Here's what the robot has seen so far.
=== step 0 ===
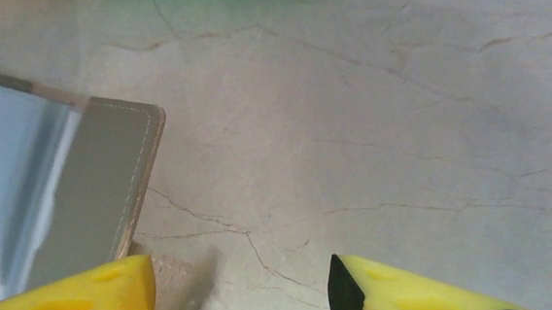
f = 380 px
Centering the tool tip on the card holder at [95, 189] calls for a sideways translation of 5.9 cm to the left.
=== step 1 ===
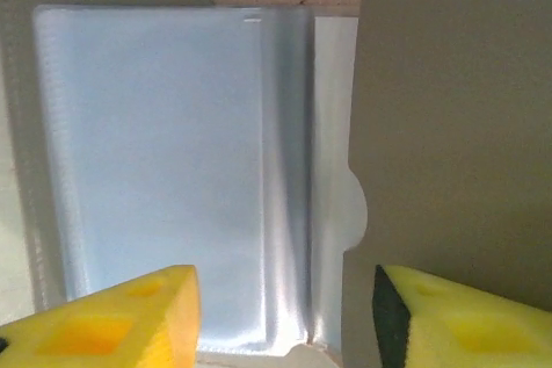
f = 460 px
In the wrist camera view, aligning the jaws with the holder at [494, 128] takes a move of 3.6 cm to the right and 3.6 cm up.
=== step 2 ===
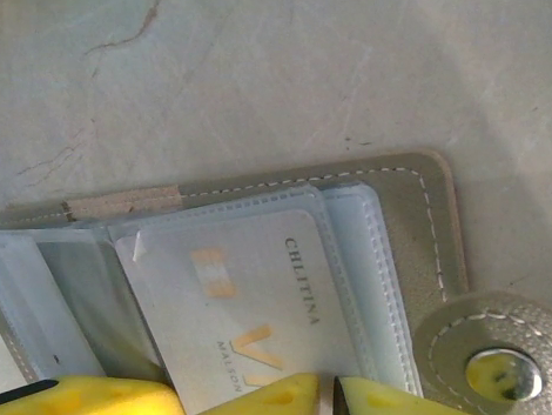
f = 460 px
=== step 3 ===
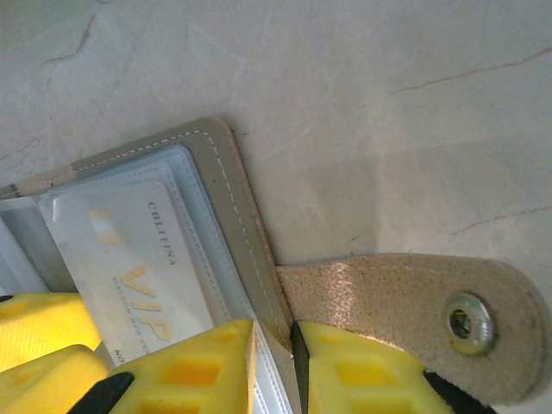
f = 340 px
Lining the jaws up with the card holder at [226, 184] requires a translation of 1.2 cm to the left and 4.2 cm up.
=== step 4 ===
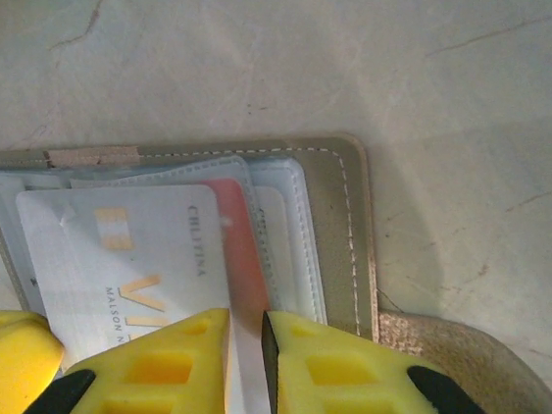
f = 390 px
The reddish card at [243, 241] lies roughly 2.3 cm from the fingertips.
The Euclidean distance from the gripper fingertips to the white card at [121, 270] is 3.6 cm.
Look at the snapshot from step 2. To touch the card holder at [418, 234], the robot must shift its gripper 1.5 cm to the right, 3.5 cm up and 0.4 cm forward.
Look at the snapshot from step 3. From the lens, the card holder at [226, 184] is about 8.0 cm away.
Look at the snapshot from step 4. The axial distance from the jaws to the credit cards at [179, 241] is 0.7 cm.
